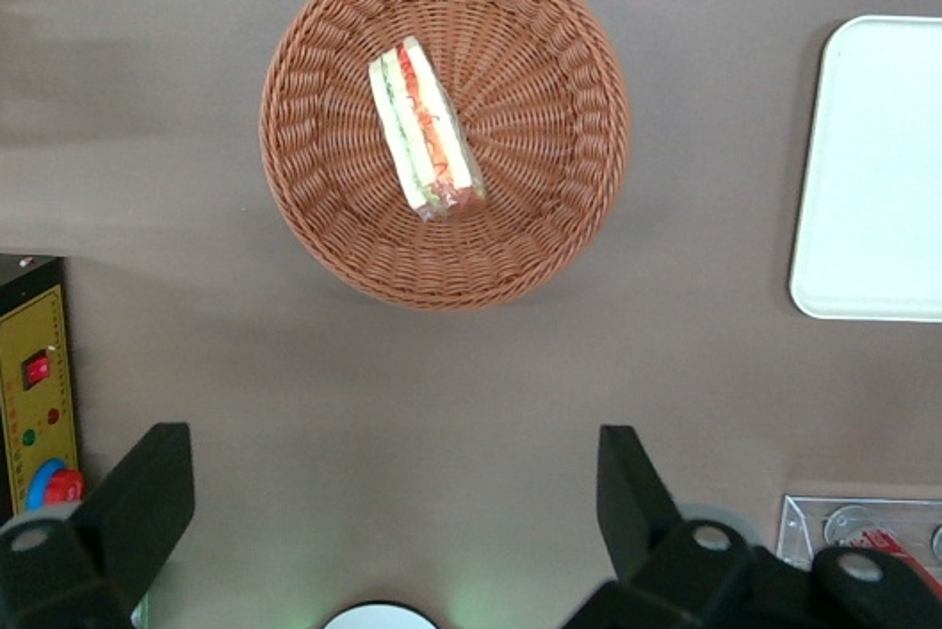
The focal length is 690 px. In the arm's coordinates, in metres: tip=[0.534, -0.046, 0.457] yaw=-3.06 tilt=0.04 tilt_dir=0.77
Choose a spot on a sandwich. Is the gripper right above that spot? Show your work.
Sandwich: pixel (437, 170)
Spot straight below the gripper: (447, 198)
Error right in the picture ≈ -0.007 m
Error up in the picture ≈ 0.020 m
Picture right, in the arm's axes = (cos(yaw), sin(yaw)) = (cos(-3.06), sin(-3.06)) = (-0.997, -0.082)
Picture up, in the arm's axes = (-sin(yaw), cos(yaw)) = (0.082, -0.997)
Move = error right × picture right + error up × picture up = -0.007 × (-0.997, -0.082) + 0.020 × (0.082, -0.997) = (0.009, -0.019) m
Goal = tip + move = (0.534, -0.046) + (0.009, -0.019) = (0.543, -0.065) m
Distance to move = √(0.009² + (-0.019)²) = 0.021 m
Lined up (within 0.02 m)? 0.021 ≥ 0.02, so no
